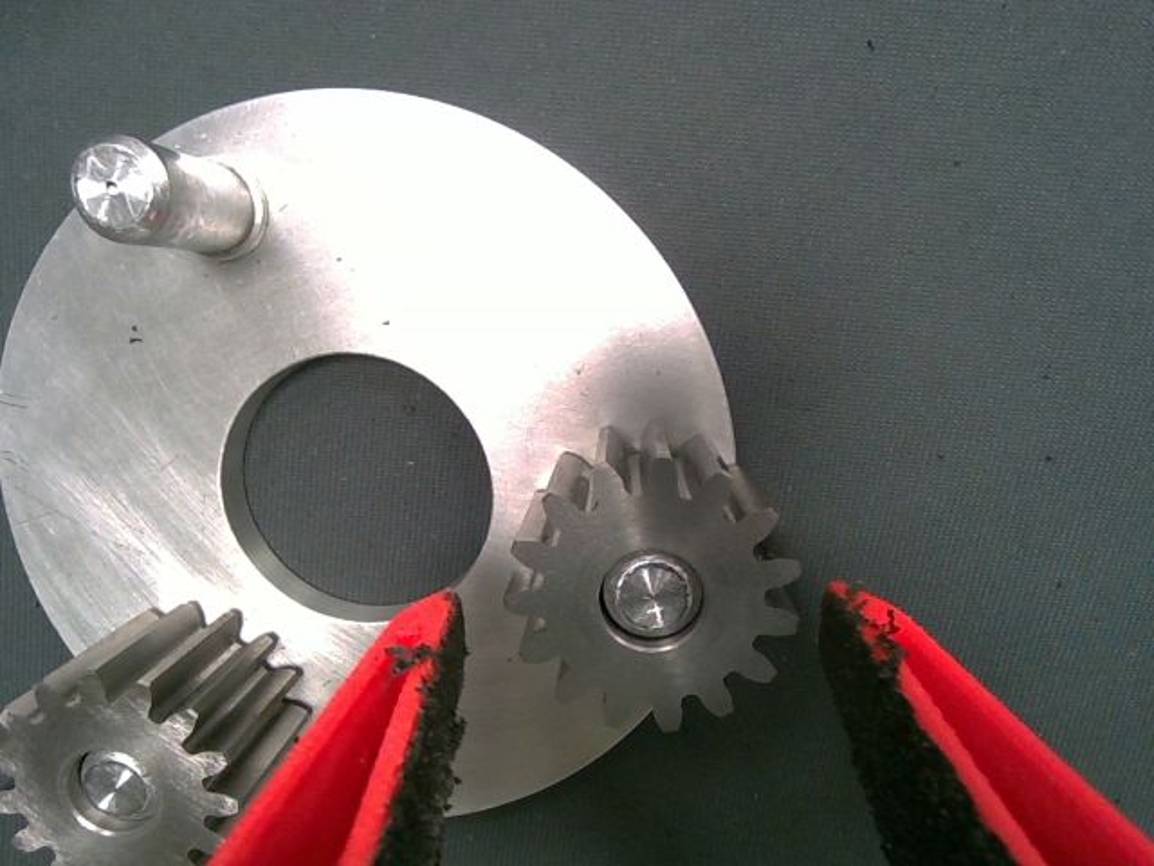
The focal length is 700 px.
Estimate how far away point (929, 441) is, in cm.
12.6
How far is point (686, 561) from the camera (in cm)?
9.4
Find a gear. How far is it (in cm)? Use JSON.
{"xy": [651, 581], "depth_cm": 9.5}
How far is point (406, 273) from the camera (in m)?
0.118
